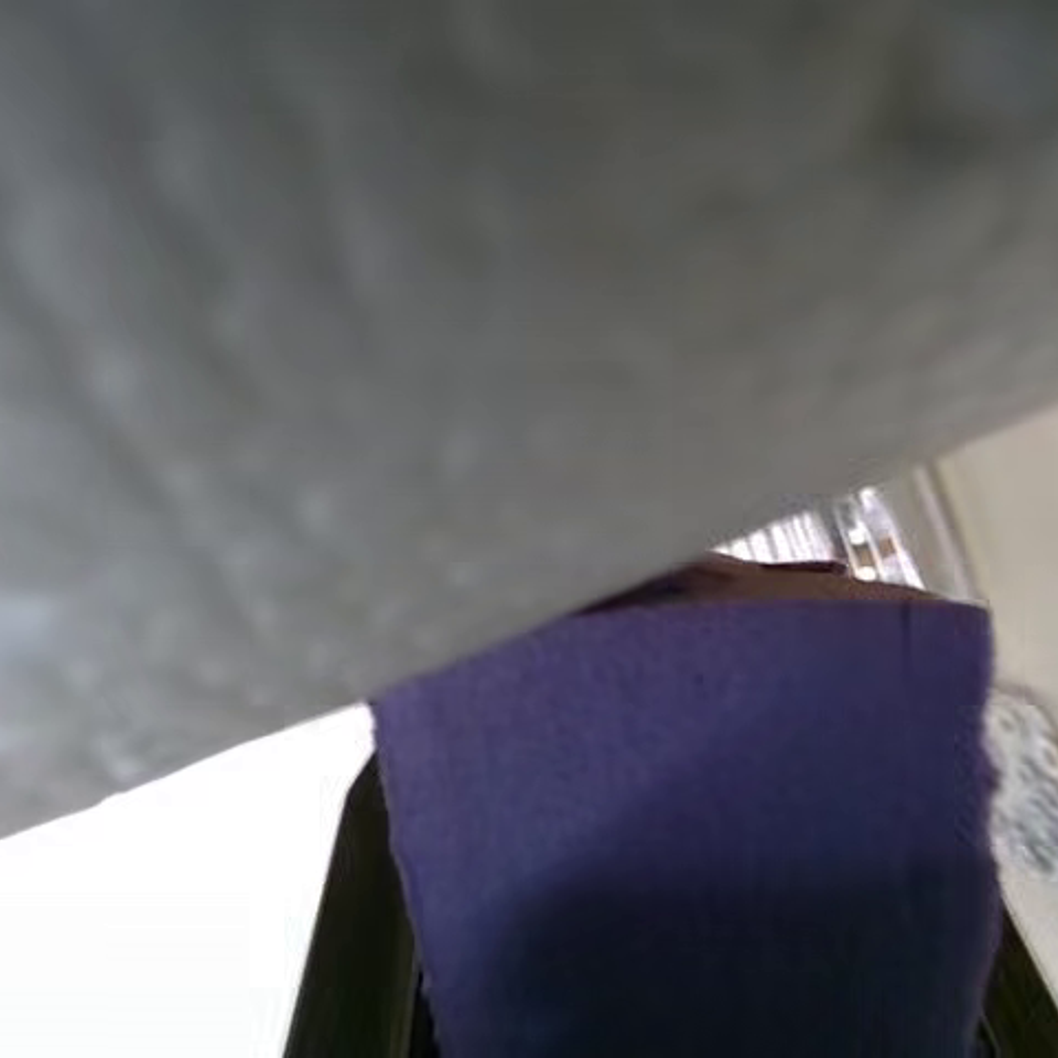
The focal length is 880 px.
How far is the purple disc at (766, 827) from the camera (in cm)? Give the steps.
Real size: about 4.2 cm
Opposite edges: (391, 827), (986, 827)
Size in the image = 986 - 391 = 595 px
Distance from the camera = focal length * real size / size in the image = 880 * 4.2 / 595 = 6.2 cm
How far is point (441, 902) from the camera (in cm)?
6.2
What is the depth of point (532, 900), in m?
0.061
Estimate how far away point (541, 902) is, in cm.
6.1
